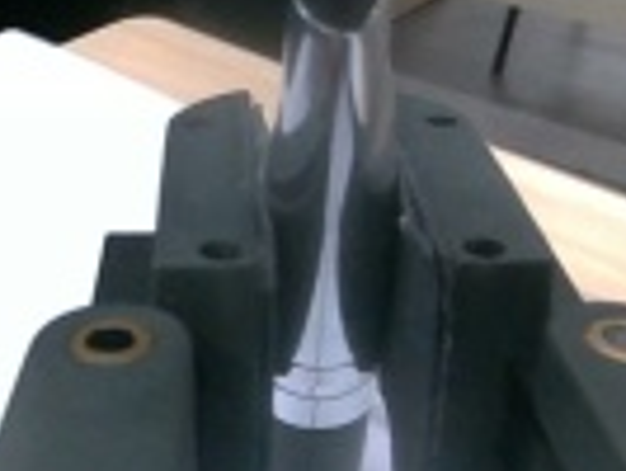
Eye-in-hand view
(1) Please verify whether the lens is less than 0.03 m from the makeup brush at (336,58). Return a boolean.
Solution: false
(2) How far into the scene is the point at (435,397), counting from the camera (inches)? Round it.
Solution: roughly 3 in
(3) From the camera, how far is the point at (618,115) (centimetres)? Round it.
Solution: roughly 185 cm
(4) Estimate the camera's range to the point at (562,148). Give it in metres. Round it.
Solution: roughly 1.78 m
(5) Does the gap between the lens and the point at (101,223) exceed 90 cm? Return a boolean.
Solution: false
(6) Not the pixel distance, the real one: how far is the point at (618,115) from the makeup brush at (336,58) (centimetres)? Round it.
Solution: roughly 187 cm
